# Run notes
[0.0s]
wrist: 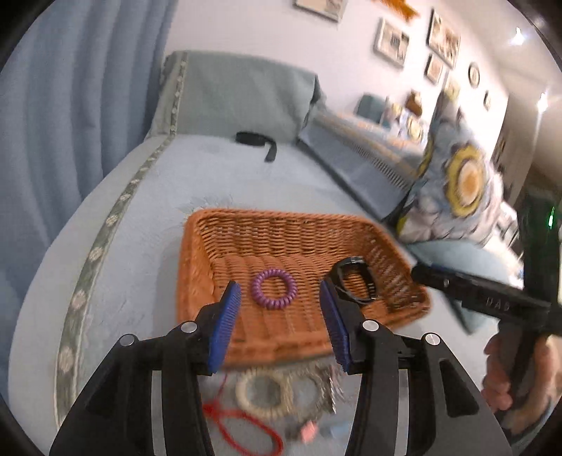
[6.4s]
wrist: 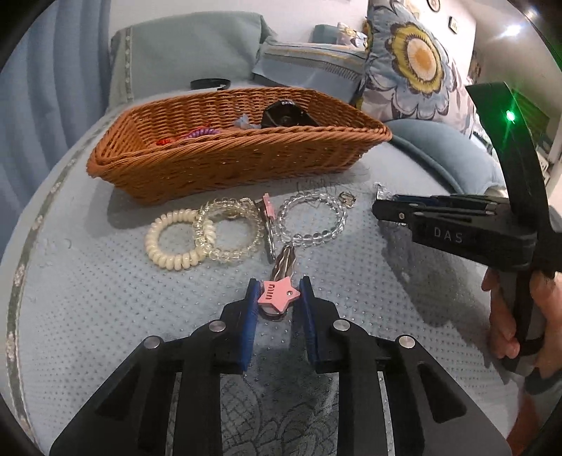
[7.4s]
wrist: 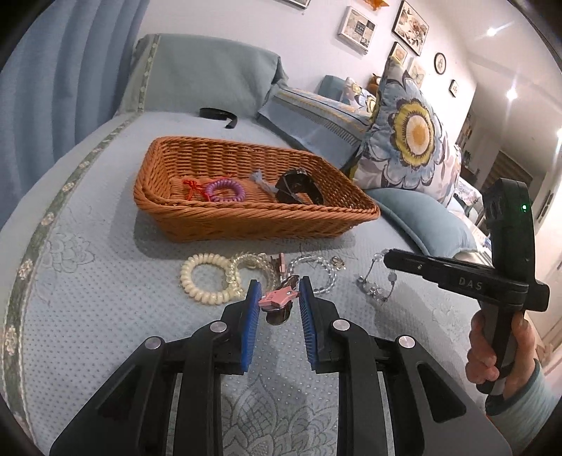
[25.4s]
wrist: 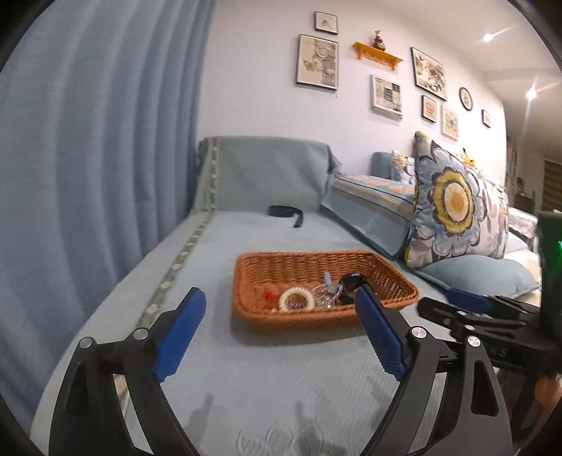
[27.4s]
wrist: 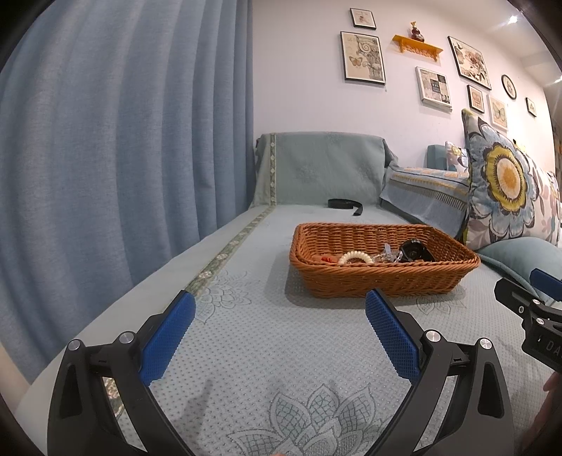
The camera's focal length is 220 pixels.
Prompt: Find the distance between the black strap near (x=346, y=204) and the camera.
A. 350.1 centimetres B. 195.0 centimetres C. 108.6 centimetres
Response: C. 108.6 centimetres

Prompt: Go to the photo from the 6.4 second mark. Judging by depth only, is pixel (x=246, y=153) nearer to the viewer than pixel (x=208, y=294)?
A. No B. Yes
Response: A. No

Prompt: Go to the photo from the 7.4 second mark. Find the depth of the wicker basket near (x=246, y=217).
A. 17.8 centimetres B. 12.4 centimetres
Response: A. 17.8 centimetres

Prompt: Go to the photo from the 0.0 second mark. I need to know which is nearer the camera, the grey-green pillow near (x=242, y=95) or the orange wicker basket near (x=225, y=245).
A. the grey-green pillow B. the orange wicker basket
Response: B. the orange wicker basket

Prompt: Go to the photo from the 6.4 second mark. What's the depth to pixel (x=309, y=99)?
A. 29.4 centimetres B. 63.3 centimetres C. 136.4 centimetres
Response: A. 29.4 centimetres

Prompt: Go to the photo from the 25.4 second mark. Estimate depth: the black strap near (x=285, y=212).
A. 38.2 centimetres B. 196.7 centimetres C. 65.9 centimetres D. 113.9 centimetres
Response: D. 113.9 centimetres

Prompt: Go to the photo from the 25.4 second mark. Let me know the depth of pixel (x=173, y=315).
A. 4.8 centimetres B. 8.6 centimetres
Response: B. 8.6 centimetres

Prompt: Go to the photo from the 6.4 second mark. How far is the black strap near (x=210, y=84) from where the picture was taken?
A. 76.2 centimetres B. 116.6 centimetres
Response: A. 76.2 centimetres

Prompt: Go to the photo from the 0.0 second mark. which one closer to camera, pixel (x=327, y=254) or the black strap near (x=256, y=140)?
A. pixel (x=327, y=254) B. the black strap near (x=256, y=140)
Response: A. pixel (x=327, y=254)

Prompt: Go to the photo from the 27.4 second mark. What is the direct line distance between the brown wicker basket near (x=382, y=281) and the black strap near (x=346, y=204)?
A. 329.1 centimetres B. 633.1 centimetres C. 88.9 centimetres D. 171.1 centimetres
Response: C. 88.9 centimetres

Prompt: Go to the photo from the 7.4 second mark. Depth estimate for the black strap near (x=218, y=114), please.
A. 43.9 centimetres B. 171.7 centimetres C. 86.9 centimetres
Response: C. 86.9 centimetres

